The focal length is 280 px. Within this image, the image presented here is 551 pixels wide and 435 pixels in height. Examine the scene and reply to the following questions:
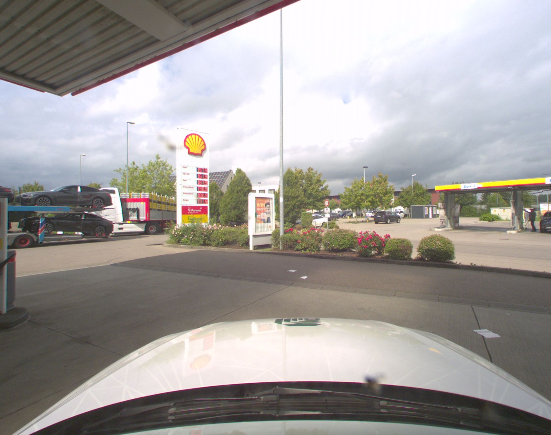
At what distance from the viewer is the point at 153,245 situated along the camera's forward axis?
684 inches

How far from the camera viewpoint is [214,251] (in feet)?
42.6

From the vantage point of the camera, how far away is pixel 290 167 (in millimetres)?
27237

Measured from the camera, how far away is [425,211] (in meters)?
46.7

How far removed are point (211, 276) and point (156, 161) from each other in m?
62.2

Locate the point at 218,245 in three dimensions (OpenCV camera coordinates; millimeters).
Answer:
(-2788, 1356, 13964)

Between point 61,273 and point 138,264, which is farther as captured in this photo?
point 138,264

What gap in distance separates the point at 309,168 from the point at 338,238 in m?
24.0

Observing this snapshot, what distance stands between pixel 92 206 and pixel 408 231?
2297 cm

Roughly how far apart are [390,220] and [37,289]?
34.5 meters

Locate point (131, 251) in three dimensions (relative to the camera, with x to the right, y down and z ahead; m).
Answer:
(-7.00, 1.62, 14.13)

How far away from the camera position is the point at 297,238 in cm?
1180

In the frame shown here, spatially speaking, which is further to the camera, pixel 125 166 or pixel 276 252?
pixel 125 166

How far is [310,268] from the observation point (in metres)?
8.06

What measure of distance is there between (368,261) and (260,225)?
608 centimetres

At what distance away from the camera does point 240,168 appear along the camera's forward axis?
34700 mm

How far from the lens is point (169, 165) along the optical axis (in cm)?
6370

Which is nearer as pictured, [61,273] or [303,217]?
[61,273]

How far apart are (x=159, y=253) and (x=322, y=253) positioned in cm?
747

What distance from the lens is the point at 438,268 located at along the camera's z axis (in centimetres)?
744

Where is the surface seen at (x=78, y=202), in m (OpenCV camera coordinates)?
(-12.36, -0.97, 18.40)

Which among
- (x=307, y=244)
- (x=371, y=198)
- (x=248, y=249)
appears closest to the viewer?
(x=307, y=244)

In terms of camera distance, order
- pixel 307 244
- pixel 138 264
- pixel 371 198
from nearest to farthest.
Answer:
pixel 138 264
pixel 307 244
pixel 371 198
